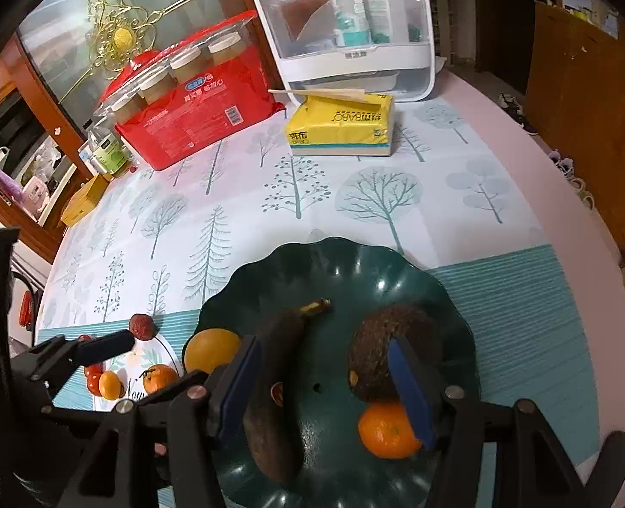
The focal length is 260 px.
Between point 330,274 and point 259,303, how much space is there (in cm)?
6.8

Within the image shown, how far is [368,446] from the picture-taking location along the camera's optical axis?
0.421 ft

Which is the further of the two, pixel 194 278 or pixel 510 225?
pixel 194 278

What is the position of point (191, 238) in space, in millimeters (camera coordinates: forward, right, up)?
(314, -158, 22)

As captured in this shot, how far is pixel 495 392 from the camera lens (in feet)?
0.47

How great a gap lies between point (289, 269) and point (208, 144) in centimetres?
35.7

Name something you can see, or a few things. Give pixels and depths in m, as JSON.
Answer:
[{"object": "blackened banana", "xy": [277, 389], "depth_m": 0.164}, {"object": "small mandarin", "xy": [386, 434], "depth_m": 0.124}]

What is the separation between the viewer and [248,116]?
0.42m

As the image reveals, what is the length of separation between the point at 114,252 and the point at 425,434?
0.49 metres

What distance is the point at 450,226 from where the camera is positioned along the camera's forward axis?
0.752ft

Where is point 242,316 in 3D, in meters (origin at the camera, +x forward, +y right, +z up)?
(0.221, -0.063, -0.054)

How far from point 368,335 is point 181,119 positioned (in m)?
0.45

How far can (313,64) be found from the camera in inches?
12.28

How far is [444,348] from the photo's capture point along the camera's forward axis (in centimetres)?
15.8

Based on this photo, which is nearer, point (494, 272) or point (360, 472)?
point (360, 472)

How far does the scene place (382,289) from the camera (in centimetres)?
20.0

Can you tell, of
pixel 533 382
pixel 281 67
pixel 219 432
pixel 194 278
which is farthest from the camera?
pixel 281 67

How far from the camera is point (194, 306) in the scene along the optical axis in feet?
0.84
